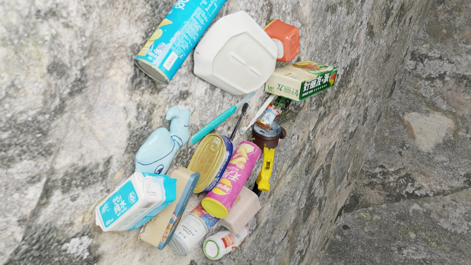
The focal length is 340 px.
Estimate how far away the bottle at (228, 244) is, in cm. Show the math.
Edge pixels: (203, 252), (248, 230)
Actual size parallel to the image plane ≈ 15.5 cm
Size in the image = √((248 − 203)² + (252 − 230)²) = 50 px
Distance = focal length × actual size ÷ size in the image = 340 × 15.5 ÷ 50 = 105.4 cm
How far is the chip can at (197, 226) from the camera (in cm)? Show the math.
Edge pixels: (207, 212), (173, 249)
Actual size parallel to the image plane ≈ 13.0 cm
Size in the image = √((207 − 173)² + (249 − 212)²) = 50 px
Distance = focal length × actual size ÷ size in the image = 340 × 13.0 ÷ 50 = 88.4 cm
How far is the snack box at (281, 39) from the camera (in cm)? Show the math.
Edge pixels: (278, 19), (278, 61)
Actual size parallel to the image plane ≈ 10.5 cm
Size in the image = 61 − 19 = 42 px
Distance = focal length × actual size ÷ size in the image = 340 × 10.5 ÷ 42 = 85.0 cm
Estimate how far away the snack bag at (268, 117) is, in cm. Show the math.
Edge pixels: (276, 106), (261, 127)
Actual size parallel to the image plane ≈ 7.2 cm
Size in the image = √((276 − 261)² + (127 − 106)²) = 26 px
Distance = focal length × actual size ÷ size in the image = 340 × 7.2 ÷ 26 = 94.2 cm
